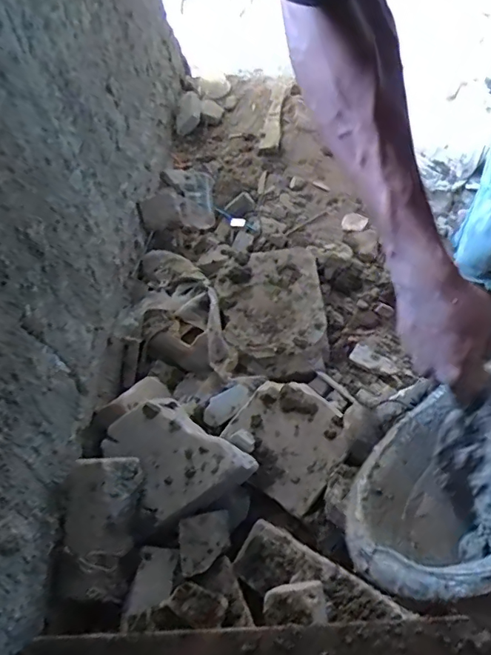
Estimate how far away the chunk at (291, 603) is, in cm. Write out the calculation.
Edge pixels: (263, 603), (326, 603)
Actual size ≈ 8.7 cm
Apparent size = 326 − 263 = 63 px
Focal length ≈ 490 px
Depth = focal length × actual size ÷ apparent size = 490 × 8.7 ÷ 63 = 67.7 cm
